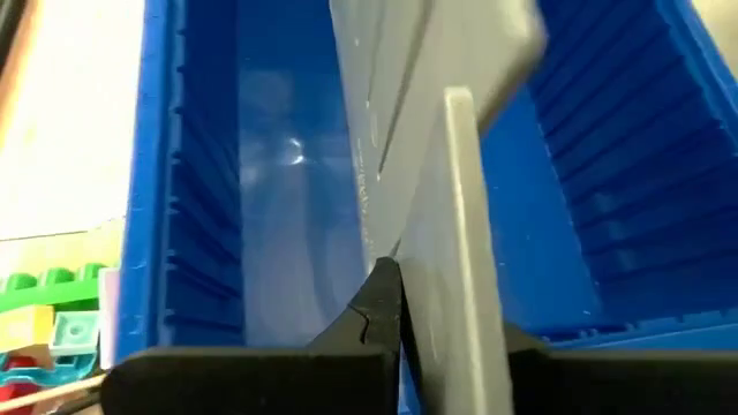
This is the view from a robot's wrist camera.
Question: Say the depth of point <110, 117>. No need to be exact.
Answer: 43 cm or so.

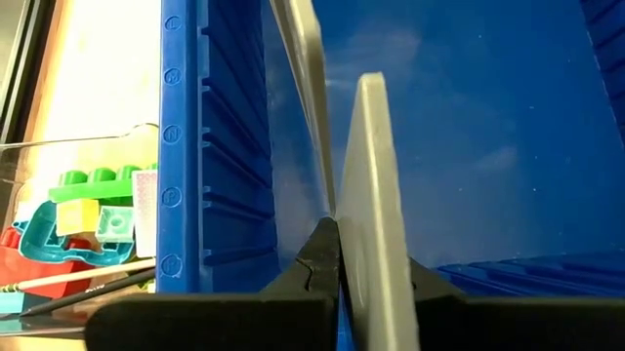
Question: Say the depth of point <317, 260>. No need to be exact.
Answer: 7 cm or so.

